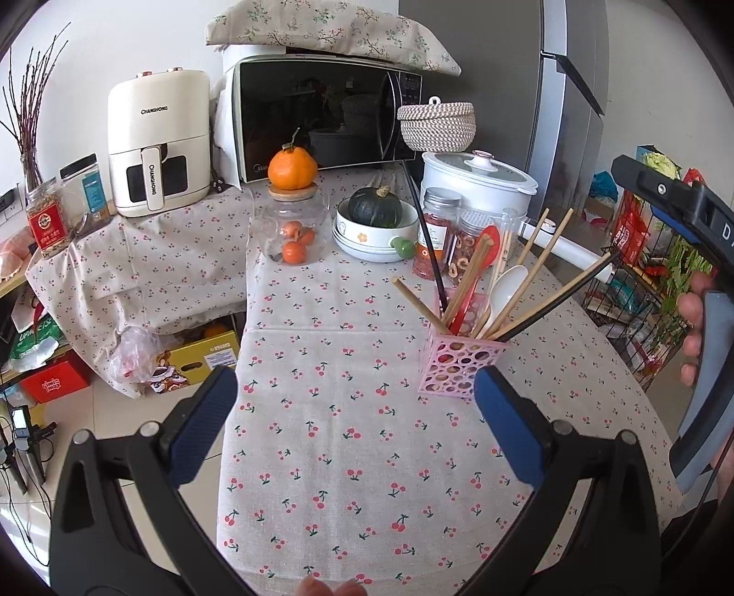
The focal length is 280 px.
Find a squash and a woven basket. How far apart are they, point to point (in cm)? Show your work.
Squash: at (374, 208), depth ≈ 46.5 cm
Woven basket: at (436, 124), depth ≈ 45.5 cm
Gap in the image plane ≈ 21.5 cm
Depth gap = 46.5 - 45.5 = 1.0 cm
Straight-line distance = √(gap in the image plane² + depth gap²) = √(21.5² + 1.0²) = 21.5 cm
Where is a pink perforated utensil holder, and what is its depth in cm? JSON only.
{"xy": [460, 369], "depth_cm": 26.5}
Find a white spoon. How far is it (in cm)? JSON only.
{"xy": [507, 284], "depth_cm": 24.8}
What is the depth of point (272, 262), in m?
0.481
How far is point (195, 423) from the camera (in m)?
0.072
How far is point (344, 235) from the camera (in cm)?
48.2
